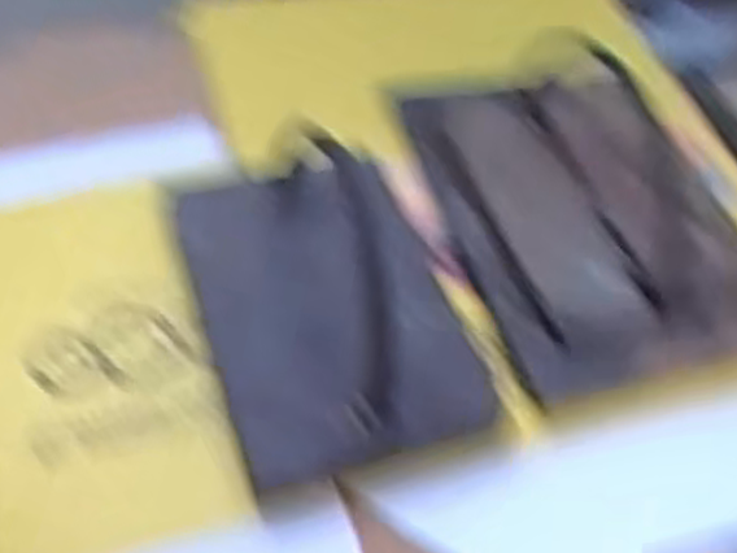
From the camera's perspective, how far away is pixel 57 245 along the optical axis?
0.699 m

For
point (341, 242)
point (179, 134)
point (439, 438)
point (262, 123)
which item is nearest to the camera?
point (439, 438)

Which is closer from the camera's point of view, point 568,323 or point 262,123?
point 568,323

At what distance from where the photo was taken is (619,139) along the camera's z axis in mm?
706

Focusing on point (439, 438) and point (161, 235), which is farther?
point (161, 235)

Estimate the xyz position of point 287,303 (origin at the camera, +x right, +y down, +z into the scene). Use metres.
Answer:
(-0.051, 0.017, 0.633)

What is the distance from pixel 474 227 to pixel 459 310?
102 mm

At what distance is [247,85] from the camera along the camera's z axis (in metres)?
1.049

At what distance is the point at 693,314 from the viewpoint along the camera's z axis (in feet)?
2.083

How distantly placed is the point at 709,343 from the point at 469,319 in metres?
0.154

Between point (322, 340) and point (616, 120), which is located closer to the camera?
point (322, 340)

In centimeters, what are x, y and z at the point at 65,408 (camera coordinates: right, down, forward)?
(-18.0, 7.8, 59.9)

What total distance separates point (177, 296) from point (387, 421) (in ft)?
0.551

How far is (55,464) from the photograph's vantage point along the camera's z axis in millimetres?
578

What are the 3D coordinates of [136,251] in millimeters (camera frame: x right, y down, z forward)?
(-155, -17, 673)

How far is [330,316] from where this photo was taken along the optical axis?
61.9 centimetres

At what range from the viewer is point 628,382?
63.9 cm

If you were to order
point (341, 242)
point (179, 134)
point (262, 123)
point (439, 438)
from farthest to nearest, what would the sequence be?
point (262, 123), point (179, 134), point (341, 242), point (439, 438)

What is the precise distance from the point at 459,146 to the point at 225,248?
0.180 m

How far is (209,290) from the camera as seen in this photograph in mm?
642

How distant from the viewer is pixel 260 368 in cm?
60.5

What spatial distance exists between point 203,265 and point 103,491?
0.156 metres

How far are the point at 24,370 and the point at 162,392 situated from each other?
84 millimetres
